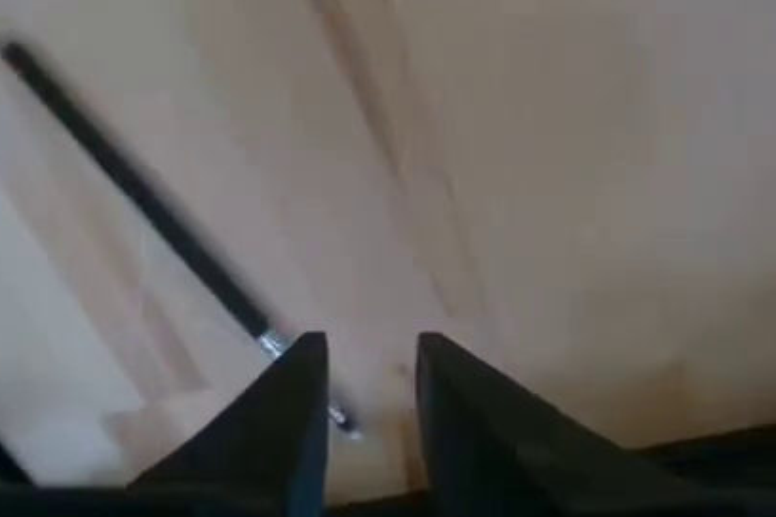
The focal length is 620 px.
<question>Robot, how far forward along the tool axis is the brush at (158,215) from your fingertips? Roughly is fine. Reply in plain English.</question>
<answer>80 millimetres more.</answer>
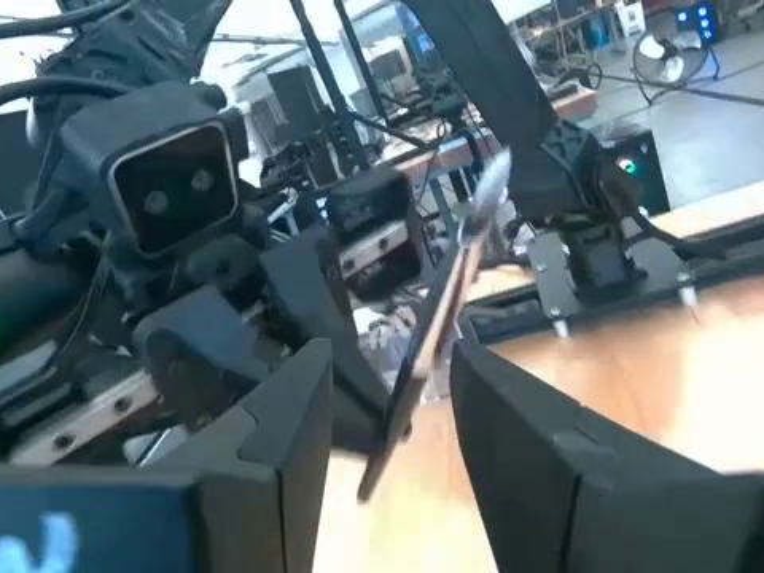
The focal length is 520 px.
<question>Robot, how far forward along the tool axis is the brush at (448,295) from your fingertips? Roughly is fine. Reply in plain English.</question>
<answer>40 millimetres more.</answer>
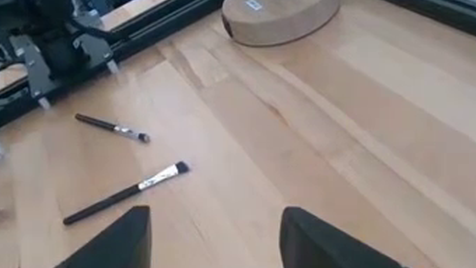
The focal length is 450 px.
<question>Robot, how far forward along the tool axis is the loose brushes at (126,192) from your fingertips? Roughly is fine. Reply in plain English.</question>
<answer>306 millimetres more.</answer>
